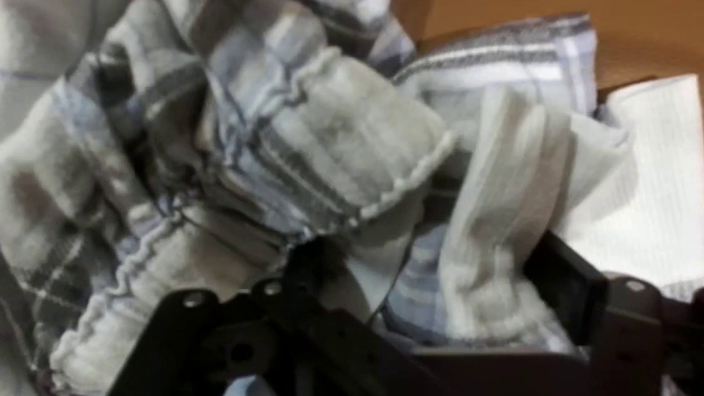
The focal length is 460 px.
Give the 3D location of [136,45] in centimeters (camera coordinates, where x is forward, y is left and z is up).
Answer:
(12.0, 5.6, 4.0)

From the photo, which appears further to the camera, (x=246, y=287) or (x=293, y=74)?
(x=246, y=287)

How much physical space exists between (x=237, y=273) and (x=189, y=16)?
2.91 inches

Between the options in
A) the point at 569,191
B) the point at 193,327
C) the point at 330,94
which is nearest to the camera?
the point at 193,327

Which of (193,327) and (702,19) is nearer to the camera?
(193,327)

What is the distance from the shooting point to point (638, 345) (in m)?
0.09

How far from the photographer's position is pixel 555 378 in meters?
0.09

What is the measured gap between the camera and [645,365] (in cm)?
8.5

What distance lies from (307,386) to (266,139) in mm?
61

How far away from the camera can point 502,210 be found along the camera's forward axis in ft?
0.41

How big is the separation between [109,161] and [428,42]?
0.363ft

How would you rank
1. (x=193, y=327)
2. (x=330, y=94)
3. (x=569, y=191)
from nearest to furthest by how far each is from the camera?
(x=193, y=327) < (x=330, y=94) < (x=569, y=191)

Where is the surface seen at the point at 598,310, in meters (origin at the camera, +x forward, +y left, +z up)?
(0.124, -0.065, -0.030)

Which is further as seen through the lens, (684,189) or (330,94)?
(684,189)

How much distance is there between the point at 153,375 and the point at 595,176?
130mm

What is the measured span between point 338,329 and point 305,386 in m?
0.02

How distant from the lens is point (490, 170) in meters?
0.12

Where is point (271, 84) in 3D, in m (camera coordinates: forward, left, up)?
(0.119, 0.021, 0.029)

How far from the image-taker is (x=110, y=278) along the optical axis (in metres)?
0.14

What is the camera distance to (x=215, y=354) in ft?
0.35

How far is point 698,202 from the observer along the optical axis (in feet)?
0.47

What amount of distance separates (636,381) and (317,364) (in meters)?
0.06

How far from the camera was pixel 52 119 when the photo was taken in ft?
0.41
